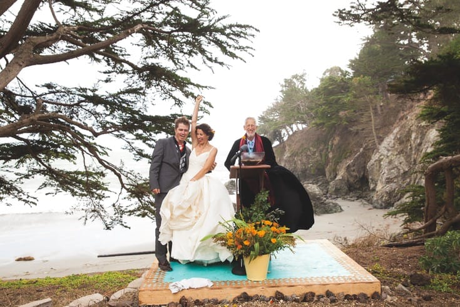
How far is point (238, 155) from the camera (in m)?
4.56
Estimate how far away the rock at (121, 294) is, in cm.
512.7
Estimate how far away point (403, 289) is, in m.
4.37
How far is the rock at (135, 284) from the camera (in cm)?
569.7
